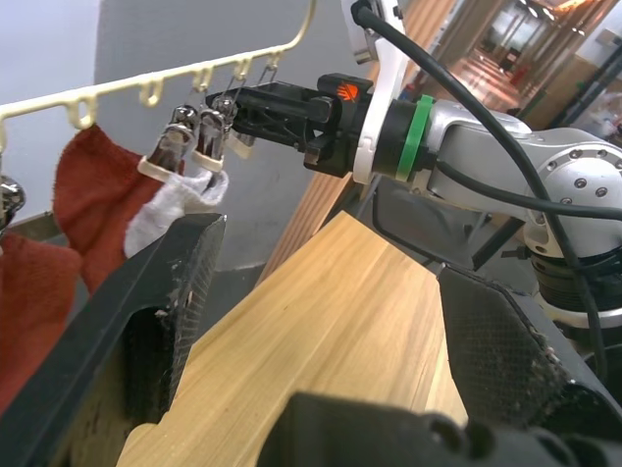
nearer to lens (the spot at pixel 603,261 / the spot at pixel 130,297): spot at pixel 130,297
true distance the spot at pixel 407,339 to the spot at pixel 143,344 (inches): 18
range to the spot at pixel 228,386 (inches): 15
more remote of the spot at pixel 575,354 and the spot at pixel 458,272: spot at pixel 458,272
